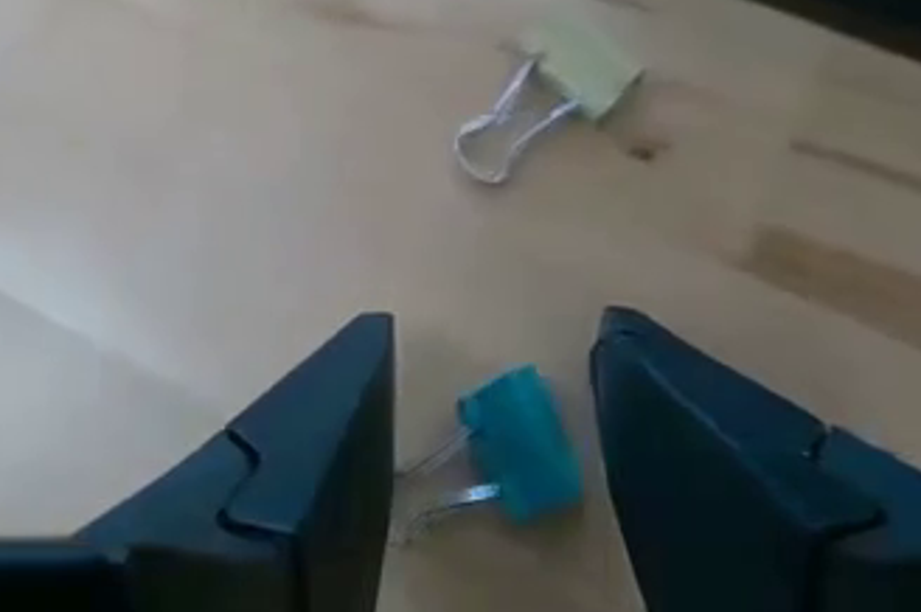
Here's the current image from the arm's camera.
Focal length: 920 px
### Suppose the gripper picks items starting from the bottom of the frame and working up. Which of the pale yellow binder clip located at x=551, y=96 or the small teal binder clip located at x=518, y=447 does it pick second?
The pale yellow binder clip

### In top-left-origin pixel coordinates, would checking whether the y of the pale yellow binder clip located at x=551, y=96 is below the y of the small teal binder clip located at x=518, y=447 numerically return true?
Yes

